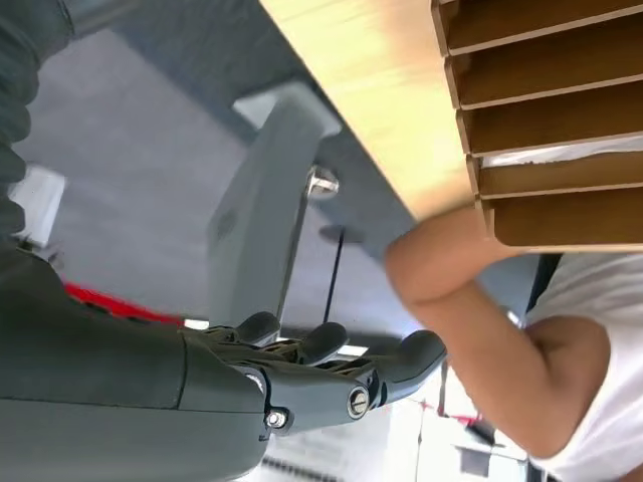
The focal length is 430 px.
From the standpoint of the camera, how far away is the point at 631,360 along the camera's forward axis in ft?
1.903

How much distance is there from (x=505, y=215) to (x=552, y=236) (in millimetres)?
27

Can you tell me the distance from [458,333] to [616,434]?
0.818ft

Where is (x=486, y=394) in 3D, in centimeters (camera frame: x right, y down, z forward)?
(22.7, 21.1, 59.5)

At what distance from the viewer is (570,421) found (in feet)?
1.907

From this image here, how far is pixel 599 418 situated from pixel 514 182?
20.52 inches

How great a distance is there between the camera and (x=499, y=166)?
0.229m

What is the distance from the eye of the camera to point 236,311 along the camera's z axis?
1.190m

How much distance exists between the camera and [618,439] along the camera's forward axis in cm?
58.0

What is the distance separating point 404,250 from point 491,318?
0.529 ft

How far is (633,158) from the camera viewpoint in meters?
0.198

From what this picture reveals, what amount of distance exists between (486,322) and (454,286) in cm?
7.7

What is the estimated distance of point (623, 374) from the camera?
1.898 ft

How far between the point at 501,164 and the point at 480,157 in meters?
0.014

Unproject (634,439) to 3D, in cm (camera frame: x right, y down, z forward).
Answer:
(41.8, 26.5, 57.8)

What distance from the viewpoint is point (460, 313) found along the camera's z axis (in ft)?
1.907

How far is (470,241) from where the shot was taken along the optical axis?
19.26 inches

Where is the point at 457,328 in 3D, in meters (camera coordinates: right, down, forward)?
(0.183, 0.119, 0.585)
